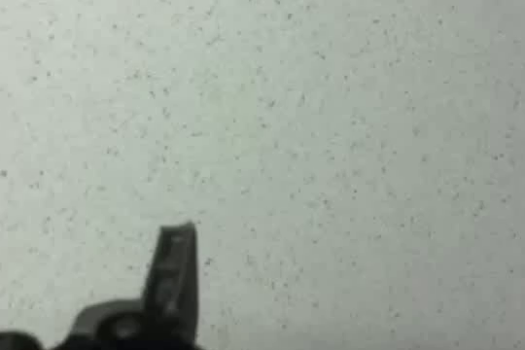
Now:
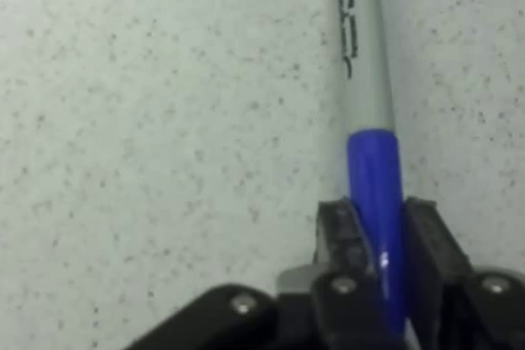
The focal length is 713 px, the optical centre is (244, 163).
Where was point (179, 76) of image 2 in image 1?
[86, 246]
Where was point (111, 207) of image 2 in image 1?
[34, 320]
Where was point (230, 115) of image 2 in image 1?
[114, 272]
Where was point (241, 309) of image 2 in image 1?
on the gripper
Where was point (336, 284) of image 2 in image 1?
on the gripper
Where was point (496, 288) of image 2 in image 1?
on the gripper
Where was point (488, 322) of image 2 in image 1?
on the gripper
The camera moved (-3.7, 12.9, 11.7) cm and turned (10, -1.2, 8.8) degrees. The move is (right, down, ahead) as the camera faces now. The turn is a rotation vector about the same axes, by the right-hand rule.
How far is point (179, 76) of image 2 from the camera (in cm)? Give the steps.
In image 1: (86, 246)
Lens distortion: small
Corrected for the turn = (86, 246) rotated by (-10, 1.2, -8.8) degrees = (120, 398)
Parallax in y = 398 - 76 = 322 px
Pixels from centre = 398 - 163 = 235 px
Depth = (focal length * move down - pixels from centre * move ahead) / parallax = (713 * 12.9 - 235 * 11.7) / 322 = (9197.7 - 2749.5) / 322 = 6448.2 / 322 = 20.0 cm
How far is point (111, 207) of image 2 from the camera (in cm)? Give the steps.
In image 1: (34, 320)
Lens distortion: small
Corrected for the turn = (34, 320) rotated by (-10, 1.2, -8.8) degrees = (76, 487)
Parallax in y = 487 - 207 = 280 px
Pixels from centre = 487 - 163 = 324 px
Depth = (focal length * move down - pixels from centre * move ahead) / parallax = (713 * 12.9 - 324 * 11.7) / 280 = (9197.7 - 3790.8) / 280 = 5406.9 / 280 = 19.3 cm
